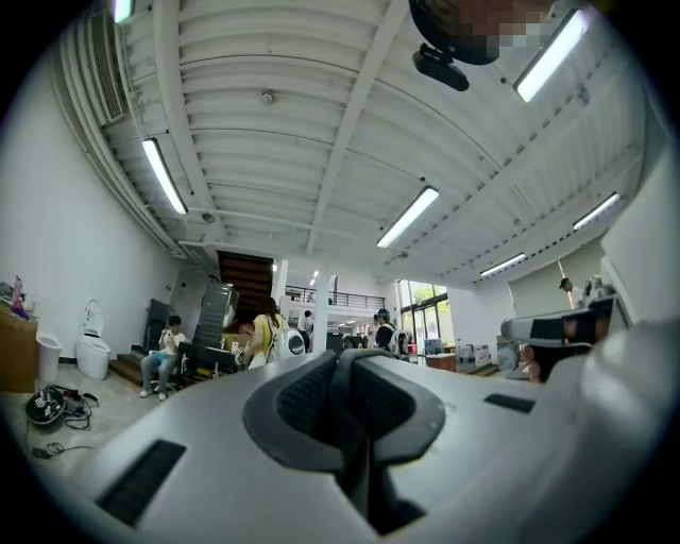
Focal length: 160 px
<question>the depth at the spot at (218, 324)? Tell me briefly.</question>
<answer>Estimated at 7.9 feet.</answer>
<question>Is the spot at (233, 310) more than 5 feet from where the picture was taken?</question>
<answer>Yes</answer>
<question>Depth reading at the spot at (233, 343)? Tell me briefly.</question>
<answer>Approximately 6.9 feet.</answer>
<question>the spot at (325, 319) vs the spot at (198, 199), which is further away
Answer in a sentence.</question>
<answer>The farther one is the spot at (325, 319).</answer>
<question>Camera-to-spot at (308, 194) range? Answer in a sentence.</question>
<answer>The spot at (308, 194) sits about 6.6 feet away.</answer>
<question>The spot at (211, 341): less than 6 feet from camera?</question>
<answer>No</answer>
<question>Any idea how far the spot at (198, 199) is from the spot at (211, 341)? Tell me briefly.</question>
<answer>Looks like 7.7 feet.</answer>
